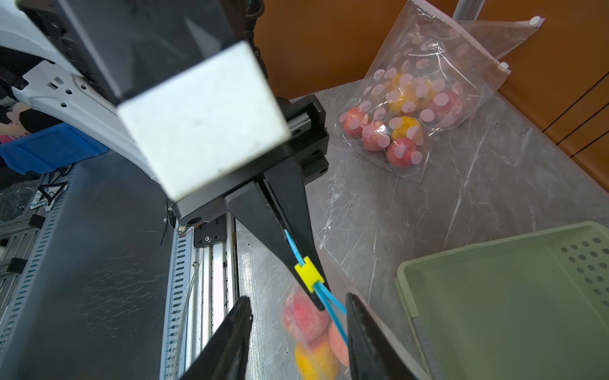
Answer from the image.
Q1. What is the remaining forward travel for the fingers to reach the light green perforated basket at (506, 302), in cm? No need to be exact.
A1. 16

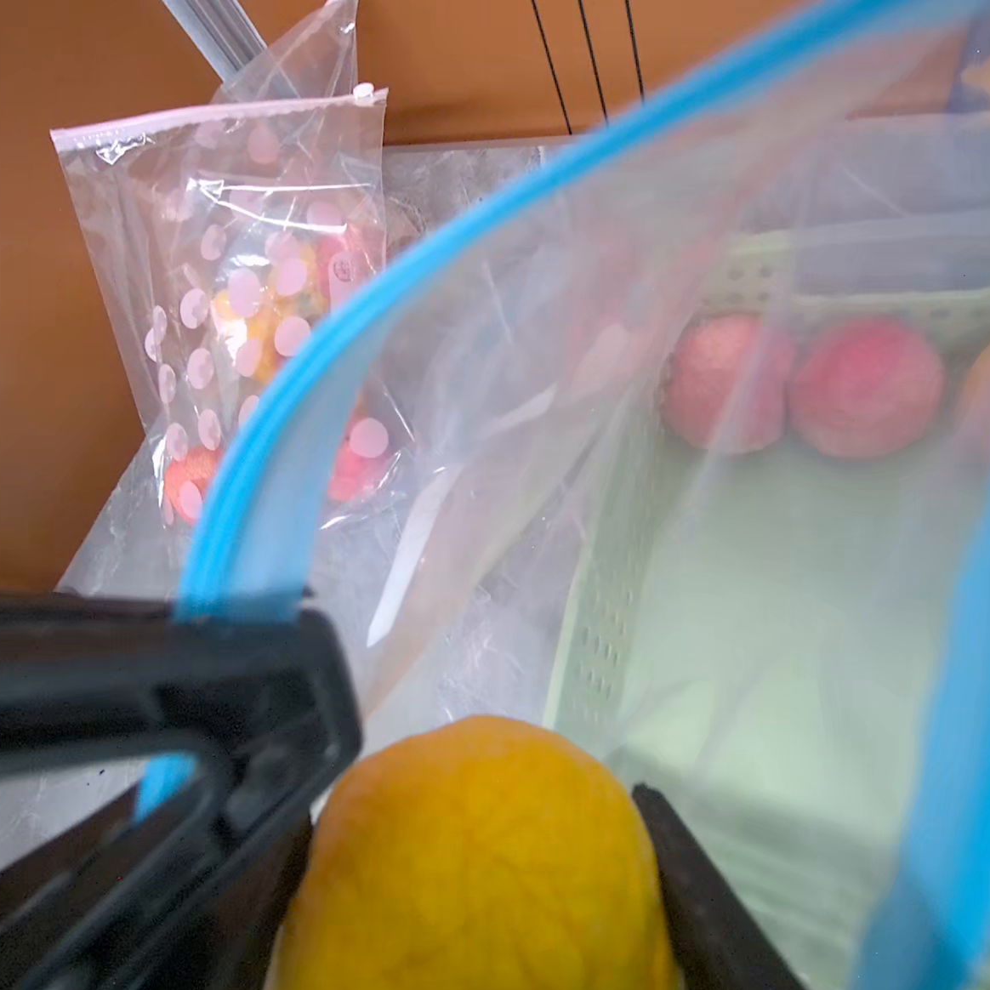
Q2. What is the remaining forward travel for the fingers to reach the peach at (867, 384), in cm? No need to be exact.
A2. 19

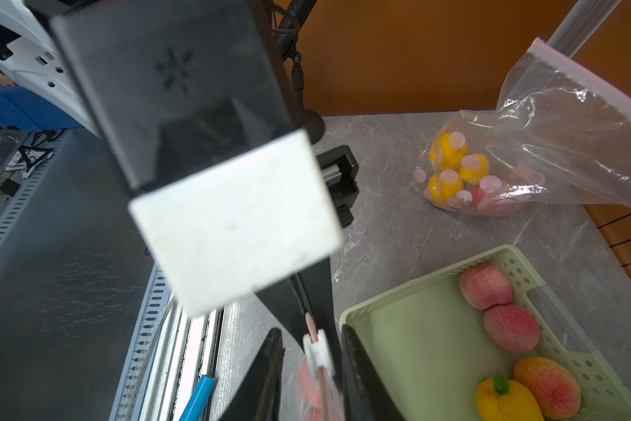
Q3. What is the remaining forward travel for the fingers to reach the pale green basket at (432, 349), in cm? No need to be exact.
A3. 17

